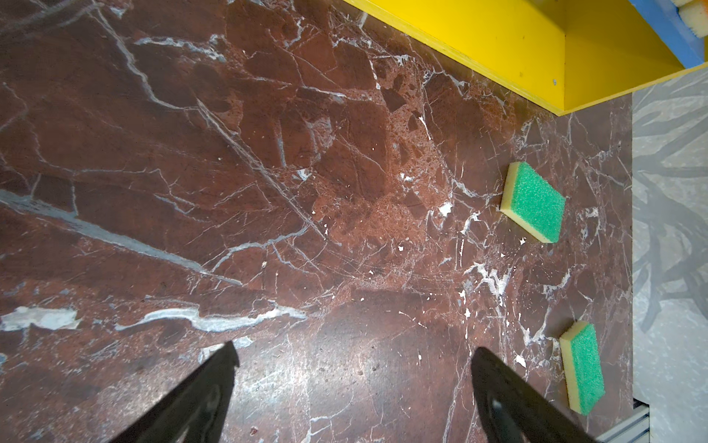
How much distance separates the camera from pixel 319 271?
22.3cm

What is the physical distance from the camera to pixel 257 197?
0.660 feet

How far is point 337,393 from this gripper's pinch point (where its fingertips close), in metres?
0.165

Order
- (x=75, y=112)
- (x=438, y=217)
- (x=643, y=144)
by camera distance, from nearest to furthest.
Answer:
(x=75, y=112)
(x=438, y=217)
(x=643, y=144)

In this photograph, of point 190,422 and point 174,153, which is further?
point 174,153

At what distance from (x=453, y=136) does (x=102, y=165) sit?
32.6cm

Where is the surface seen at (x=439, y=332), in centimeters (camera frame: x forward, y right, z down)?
(28.4, 10.1, 12.0)

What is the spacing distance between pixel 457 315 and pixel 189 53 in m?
0.350

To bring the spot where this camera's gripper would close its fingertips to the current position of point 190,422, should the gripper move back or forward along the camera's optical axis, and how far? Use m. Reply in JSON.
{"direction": "back", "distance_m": 0.024}

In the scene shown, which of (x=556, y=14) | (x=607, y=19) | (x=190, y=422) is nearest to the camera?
(x=190, y=422)

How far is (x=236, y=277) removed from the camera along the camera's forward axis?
0.634ft

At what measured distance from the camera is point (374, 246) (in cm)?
24.9

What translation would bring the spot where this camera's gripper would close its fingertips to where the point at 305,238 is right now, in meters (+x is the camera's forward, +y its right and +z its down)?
(0.123, -0.041, -0.035)

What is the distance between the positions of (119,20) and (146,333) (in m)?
0.197

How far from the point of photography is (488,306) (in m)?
0.323

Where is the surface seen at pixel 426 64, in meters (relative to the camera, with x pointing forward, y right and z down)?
(0.287, 0.086, -0.169)

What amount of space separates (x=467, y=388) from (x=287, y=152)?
0.326 metres

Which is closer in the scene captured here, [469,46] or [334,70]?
[334,70]

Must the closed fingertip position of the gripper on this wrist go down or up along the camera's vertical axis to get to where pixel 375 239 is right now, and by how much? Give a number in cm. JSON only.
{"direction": "up", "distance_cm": 3.3}

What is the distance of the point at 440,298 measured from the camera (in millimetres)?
286

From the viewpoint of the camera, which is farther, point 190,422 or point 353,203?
point 353,203

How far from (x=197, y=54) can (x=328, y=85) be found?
0.104 metres

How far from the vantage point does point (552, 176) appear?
404 millimetres

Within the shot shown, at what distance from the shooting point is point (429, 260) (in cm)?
28.1

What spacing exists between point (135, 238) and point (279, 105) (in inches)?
5.50

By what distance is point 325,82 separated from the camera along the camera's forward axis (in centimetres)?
22.9

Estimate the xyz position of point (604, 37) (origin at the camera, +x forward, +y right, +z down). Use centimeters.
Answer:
(36.2, 36.9, -25.0)
